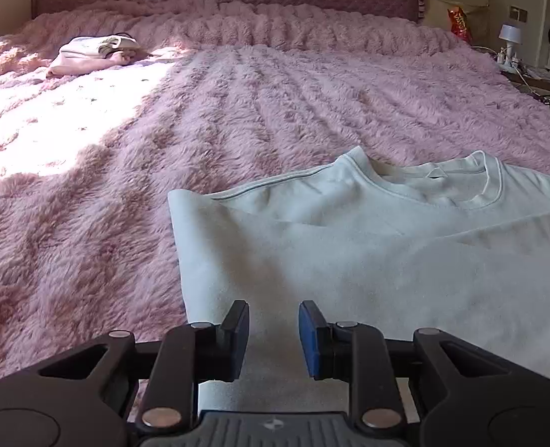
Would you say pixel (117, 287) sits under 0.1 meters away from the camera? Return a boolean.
False
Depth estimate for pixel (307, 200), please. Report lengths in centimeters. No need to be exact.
Roughly 33 centimeters.
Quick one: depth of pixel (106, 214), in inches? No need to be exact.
Roughly 11 inches.
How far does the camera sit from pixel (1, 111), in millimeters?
Roughly 592 millimeters.
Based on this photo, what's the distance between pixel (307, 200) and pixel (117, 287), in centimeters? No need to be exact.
Roughly 18 centimeters.
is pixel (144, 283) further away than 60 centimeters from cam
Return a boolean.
False
